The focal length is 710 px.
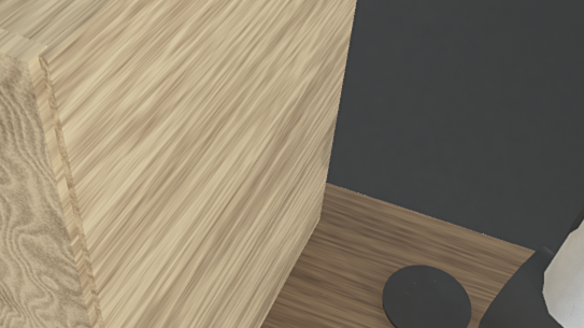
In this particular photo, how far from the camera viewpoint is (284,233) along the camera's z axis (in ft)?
2.087

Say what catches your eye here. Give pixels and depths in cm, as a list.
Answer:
- coaster (426,304): 71.2 cm

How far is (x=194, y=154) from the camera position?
1.184ft

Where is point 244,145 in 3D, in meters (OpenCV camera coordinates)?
(-0.029, -0.011, 0.435)

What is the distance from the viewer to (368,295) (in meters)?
0.719

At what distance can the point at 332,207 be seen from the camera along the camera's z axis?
0.794 metres

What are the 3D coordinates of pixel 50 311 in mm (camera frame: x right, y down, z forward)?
(-115, 70, 336)

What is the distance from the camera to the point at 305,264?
73.9 cm

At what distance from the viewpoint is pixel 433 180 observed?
193.2cm

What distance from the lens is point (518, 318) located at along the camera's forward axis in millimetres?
483

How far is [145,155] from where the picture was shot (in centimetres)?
30.8
